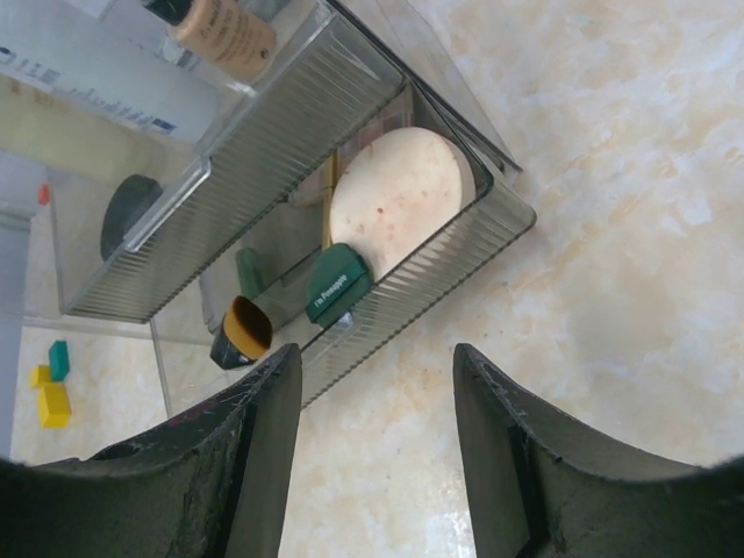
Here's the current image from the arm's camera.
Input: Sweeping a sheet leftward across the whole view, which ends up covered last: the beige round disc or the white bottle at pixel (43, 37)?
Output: the white bottle
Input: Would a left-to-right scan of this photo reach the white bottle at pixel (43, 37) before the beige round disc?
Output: yes
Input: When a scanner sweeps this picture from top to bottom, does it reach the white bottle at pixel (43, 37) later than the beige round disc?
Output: no
